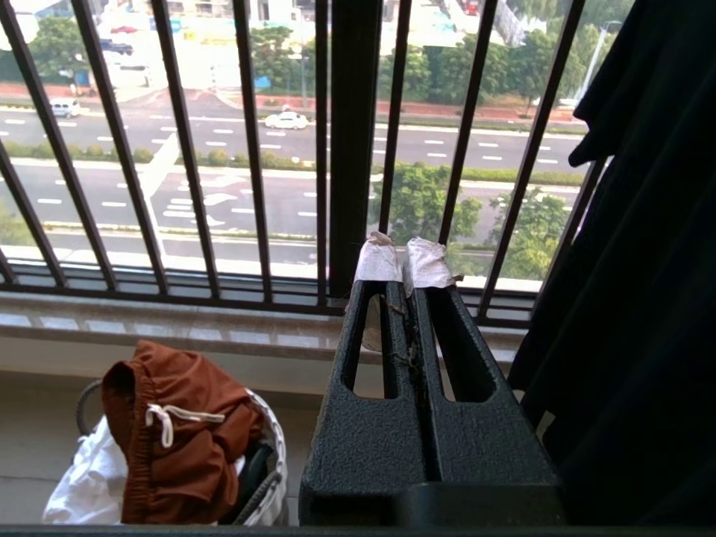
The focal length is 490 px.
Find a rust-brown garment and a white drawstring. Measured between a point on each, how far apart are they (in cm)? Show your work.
Rust-brown garment: pixel (183, 479), depth ~ 76.9 cm
White drawstring: pixel (163, 411), depth ~ 79.2 cm
Difference in the image plane ~ 11.0 cm
Depth difference = 79.2 - 76.9 = 2.3 cm
Straight-line distance = sqrt(difference in the image plane**2 + depth difference**2) = sqrt(11.0**2 + 2.3**2) = 11.2 cm
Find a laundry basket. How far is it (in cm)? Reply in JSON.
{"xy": [262, 513], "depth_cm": 80.0}
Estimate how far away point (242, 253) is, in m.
1.14
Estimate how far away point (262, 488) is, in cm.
82.4
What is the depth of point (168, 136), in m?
0.92
